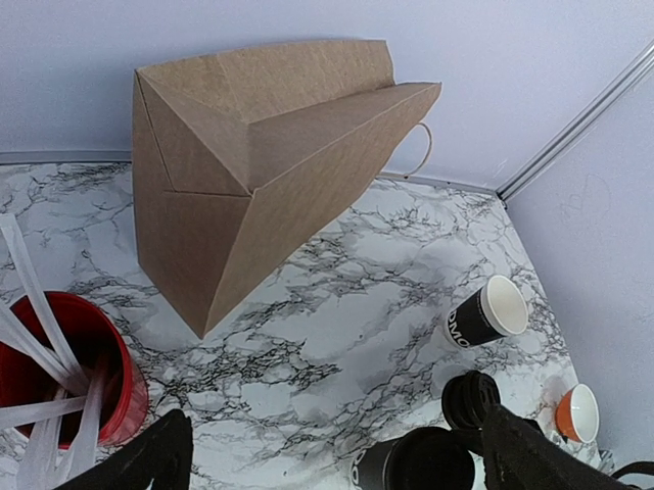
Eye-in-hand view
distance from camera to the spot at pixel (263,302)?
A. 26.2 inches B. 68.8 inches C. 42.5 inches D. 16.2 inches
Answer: D
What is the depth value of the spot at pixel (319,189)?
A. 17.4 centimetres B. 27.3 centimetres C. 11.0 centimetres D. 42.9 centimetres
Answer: B
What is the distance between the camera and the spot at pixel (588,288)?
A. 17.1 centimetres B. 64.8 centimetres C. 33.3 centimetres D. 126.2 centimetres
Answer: B
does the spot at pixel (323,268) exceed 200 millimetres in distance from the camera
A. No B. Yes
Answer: B
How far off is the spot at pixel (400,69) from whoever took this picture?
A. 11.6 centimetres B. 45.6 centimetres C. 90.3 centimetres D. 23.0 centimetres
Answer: B
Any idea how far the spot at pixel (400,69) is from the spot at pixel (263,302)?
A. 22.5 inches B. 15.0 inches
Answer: B
